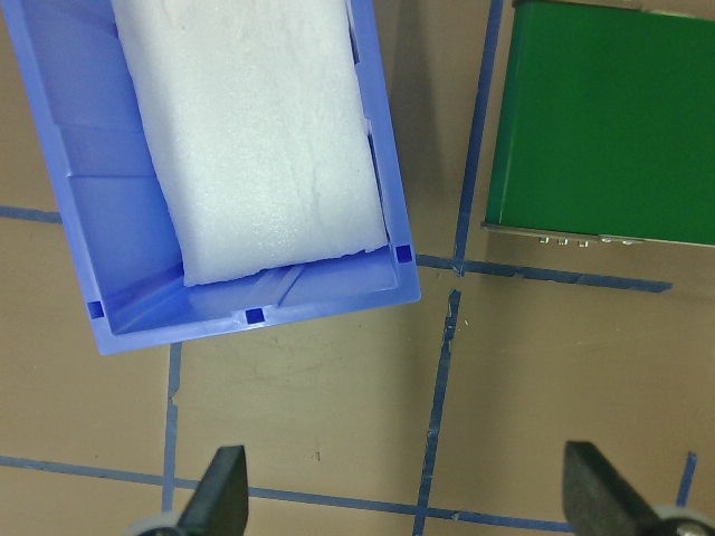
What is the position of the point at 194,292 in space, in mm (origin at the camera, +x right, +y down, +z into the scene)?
(-130, 17, 408)

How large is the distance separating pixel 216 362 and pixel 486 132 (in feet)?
1.009

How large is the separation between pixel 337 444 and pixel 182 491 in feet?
0.513

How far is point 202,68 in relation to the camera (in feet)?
1.286

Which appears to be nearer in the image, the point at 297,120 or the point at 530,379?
the point at 297,120

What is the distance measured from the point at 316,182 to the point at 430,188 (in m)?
0.097

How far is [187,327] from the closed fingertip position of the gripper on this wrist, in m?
0.200

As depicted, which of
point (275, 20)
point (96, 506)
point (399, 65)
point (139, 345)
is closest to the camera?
point (139, 345)

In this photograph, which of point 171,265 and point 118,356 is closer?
point 171,265

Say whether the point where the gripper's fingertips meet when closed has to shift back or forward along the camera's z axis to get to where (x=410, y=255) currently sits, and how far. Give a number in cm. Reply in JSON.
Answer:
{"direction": "forward", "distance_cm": 14.4}

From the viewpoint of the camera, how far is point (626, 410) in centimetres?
46.8

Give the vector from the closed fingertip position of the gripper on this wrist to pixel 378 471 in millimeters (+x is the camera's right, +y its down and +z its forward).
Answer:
(4, 131, 324)

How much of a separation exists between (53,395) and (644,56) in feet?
1.822

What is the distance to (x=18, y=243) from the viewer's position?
0.450 metres

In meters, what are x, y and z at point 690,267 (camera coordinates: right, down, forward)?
(0.283, -0.002, 0.443)

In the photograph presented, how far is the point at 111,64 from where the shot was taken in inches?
14.74

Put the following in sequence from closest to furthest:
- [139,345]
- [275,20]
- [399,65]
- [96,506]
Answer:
[139,345], [275,20], [399,65], [96,506]

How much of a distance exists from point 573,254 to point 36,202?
1.515 ft

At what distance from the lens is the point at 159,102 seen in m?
0.393

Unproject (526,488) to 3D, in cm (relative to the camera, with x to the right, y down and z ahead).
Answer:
(15.5, 20.5, 48.4)

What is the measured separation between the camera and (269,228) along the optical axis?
0.409m

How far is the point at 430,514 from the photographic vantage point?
19.29 inches

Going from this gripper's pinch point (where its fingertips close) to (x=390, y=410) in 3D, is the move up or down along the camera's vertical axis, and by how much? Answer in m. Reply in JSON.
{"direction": "down", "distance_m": 0.071}

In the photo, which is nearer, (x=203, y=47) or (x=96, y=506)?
(x=203, y=47)

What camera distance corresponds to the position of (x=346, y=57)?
0.389 metres

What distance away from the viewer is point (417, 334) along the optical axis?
0.458 metres
